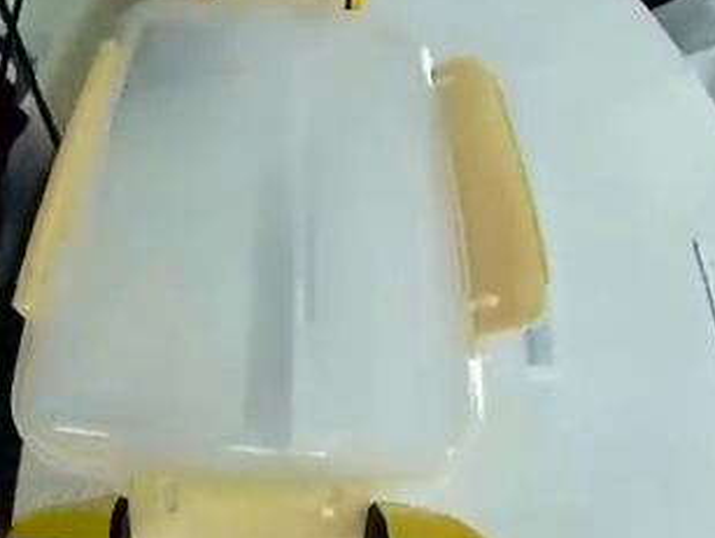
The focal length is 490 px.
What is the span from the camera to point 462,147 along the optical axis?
179mm

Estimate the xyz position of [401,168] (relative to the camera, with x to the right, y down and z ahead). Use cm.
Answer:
(1.8, -3.9, 19.1)

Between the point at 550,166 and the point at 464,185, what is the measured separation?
25.2cm

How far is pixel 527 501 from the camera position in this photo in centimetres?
23.5

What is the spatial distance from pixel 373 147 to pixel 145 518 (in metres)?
0.153

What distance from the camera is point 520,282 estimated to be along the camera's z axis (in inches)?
5.79

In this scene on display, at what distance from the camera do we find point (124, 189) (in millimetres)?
154

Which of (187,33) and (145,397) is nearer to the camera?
(145,397)

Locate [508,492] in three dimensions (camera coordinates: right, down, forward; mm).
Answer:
(85, 114, 233)

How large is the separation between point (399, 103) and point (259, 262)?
0.317 ft

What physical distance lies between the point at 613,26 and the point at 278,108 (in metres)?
0.878

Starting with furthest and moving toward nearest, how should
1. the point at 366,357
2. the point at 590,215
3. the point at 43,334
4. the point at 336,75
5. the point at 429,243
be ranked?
the point at 590,215 → the point at 336,75 → the point at 429,243 → the point at 366,357 → the point at 43,334

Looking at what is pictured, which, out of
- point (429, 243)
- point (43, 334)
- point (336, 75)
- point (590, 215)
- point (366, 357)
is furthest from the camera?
point (590, 215)

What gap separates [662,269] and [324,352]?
1.315 feet

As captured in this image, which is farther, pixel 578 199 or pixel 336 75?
pixel 578 199

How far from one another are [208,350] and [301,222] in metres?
0.055

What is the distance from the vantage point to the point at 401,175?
0.189 metres

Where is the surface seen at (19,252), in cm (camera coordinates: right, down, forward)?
(-27.6, -1.7, 33.8)

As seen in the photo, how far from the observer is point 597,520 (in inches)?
9.89

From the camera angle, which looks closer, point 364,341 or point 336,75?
point 364,341

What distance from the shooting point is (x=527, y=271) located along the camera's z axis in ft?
0.485

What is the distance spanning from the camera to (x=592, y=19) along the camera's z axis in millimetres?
708

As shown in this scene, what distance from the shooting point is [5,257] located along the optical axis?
32.7 cm
